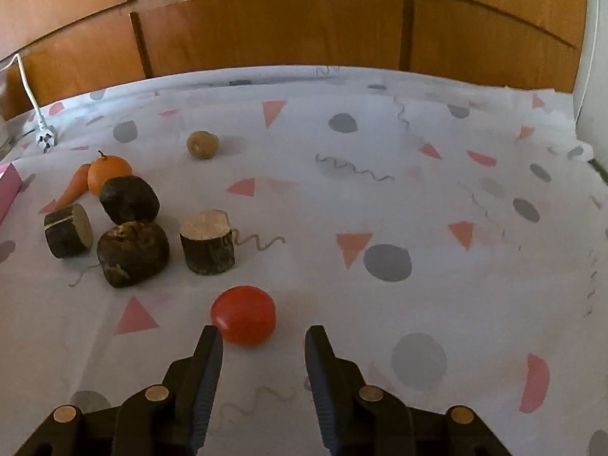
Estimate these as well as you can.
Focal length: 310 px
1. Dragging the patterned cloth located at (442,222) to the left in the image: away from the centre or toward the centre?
toward the centre
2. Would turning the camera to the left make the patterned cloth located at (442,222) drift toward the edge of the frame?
yes
